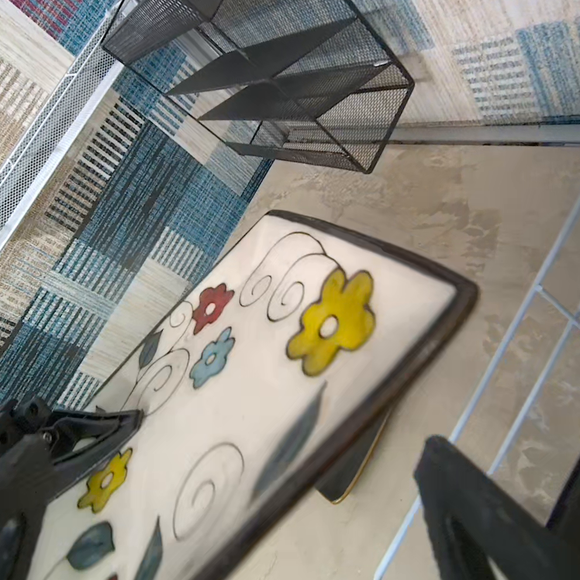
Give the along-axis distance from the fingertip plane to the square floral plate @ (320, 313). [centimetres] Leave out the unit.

7.4

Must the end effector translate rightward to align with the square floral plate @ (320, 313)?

Yes

